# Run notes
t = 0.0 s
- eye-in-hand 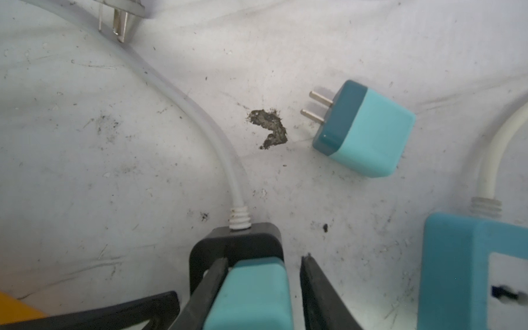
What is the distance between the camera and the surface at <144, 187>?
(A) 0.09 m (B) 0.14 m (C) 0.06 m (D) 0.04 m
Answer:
B
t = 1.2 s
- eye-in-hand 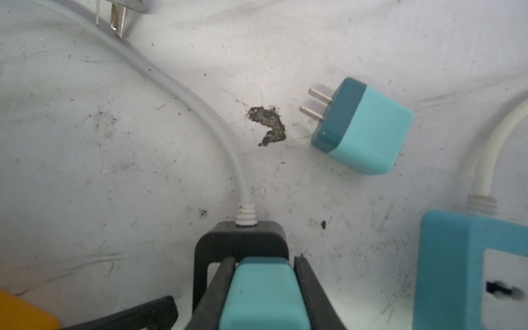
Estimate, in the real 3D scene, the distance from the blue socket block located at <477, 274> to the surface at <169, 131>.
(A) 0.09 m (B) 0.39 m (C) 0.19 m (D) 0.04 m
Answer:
C
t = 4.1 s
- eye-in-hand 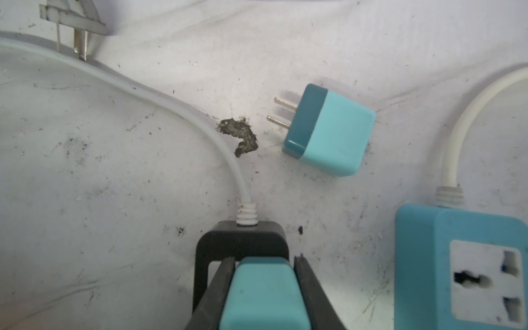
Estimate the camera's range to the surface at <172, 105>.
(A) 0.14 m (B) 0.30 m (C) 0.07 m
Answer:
A
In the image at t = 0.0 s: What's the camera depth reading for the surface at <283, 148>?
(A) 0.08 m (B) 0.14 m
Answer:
B
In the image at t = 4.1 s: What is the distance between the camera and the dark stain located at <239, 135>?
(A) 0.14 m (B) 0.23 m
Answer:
A
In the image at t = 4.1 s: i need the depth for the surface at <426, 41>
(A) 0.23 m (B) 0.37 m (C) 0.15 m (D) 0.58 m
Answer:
C
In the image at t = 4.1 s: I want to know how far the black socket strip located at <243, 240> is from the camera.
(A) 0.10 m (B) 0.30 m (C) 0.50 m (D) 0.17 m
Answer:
A
